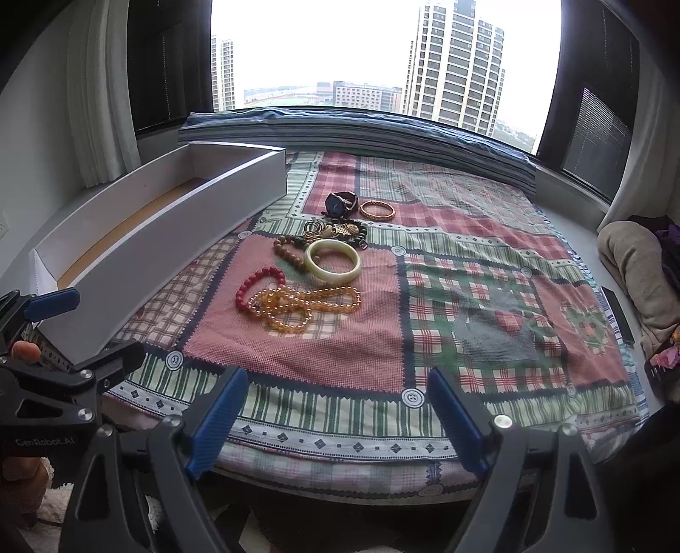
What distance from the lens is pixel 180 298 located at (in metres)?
0.288

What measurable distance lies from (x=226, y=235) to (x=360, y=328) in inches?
10.59

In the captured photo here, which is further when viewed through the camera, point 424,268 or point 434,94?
point 434,94

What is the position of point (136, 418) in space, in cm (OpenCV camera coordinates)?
(-20.7, 12.9, 18.8)

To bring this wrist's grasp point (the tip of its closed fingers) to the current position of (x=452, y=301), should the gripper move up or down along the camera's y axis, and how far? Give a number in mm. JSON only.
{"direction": "up", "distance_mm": 26}

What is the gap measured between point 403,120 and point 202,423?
32.28 inches

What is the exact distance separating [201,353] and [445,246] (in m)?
0.381

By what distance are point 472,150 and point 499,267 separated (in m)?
0.460

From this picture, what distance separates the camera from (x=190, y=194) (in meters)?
0.297

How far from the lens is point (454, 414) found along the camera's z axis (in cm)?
8.5

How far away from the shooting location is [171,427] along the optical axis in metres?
0.066

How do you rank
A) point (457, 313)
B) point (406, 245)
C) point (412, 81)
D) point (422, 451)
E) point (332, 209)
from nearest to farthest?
point (422, 451)
point (457, 313)
point (406, 245)
point (332, 209)
point (412, 81)

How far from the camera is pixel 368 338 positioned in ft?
0.887

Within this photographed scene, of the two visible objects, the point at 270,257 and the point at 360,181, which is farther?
the point at 360,181

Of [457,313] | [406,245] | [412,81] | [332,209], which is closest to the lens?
[457,313]

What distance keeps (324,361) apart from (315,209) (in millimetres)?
301

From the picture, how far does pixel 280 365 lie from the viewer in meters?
0.241

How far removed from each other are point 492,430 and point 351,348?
0.199m

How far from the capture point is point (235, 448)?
0.613ft

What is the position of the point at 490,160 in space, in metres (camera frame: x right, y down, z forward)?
(0.466, -0.401, 0.609)

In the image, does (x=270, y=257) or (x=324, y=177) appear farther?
(x=324, y=177)

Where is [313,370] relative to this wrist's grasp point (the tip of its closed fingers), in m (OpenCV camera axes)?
(-0.023, 0.037, 0.115)

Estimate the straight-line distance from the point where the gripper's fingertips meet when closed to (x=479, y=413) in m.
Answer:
0.073

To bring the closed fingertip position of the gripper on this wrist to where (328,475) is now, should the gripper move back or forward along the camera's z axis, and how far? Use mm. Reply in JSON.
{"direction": "forward", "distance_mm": 51}

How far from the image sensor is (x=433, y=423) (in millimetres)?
210

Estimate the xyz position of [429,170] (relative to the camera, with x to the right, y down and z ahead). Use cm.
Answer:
(25.3, -33.6, 62.2)

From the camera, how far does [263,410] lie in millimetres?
214
